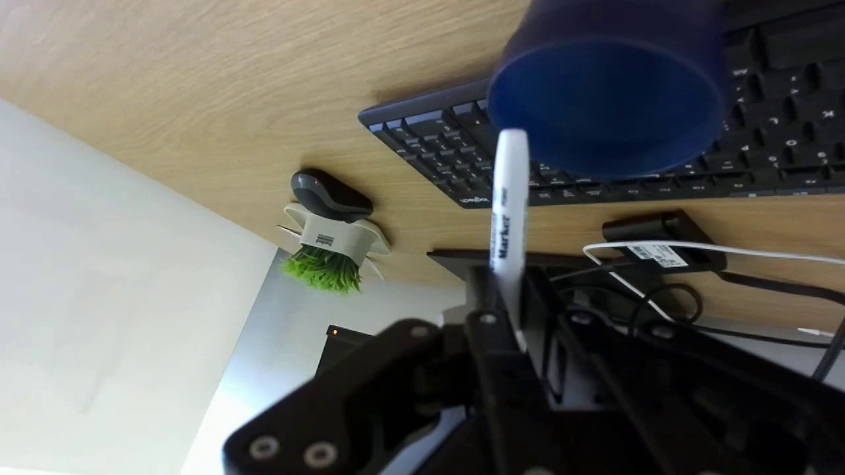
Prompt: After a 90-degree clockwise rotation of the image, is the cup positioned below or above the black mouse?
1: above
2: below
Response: 2

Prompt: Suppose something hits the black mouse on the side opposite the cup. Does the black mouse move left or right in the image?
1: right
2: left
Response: 1

